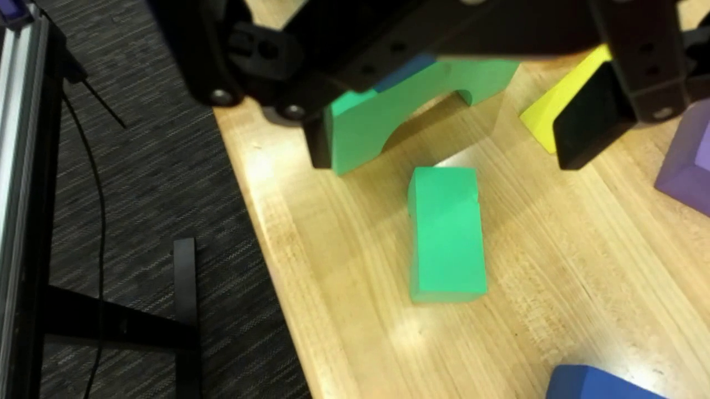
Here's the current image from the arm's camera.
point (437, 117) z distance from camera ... 31.3 cm
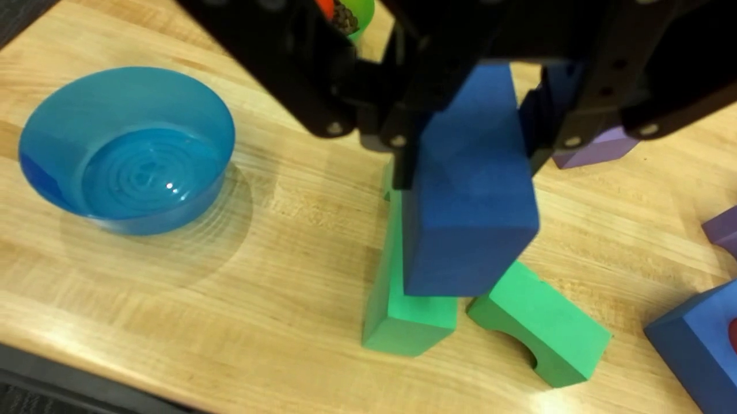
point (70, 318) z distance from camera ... 26.6 cm
